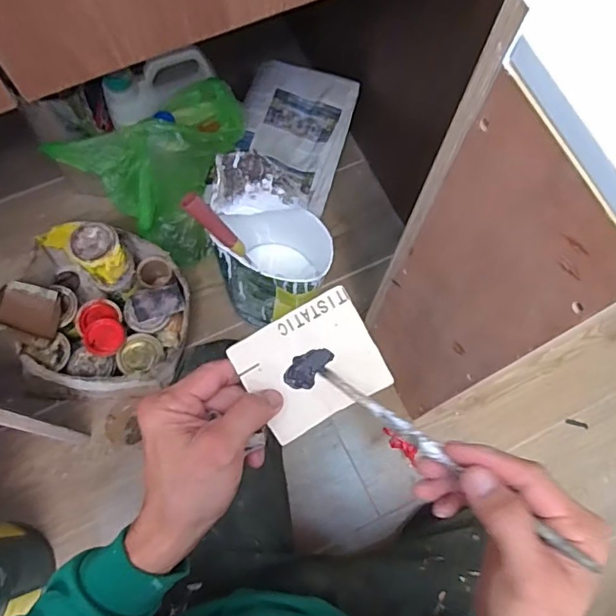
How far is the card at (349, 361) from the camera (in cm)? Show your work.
Edges: (246, 389), (364, 322)
Physical size ≈ 9.2 cm
Size in the image = √((364 - 246)² + (389 - 322)²) = 136 px
Focal length ≈ 510 px
Distance = focal length · physical size / size in the image = 510 · 9.2 / 136 = 34.5 cm
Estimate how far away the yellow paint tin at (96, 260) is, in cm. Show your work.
Edges: (73, 229), (127, 284)
Physical size ≈ 11.6 cm
Size in the image = √((127 - 73)² + (284 - 229)²) = 77 px
Distance = focal length · physical size / size in the image = 510 · 11.6 / 77 = 76.8 cm
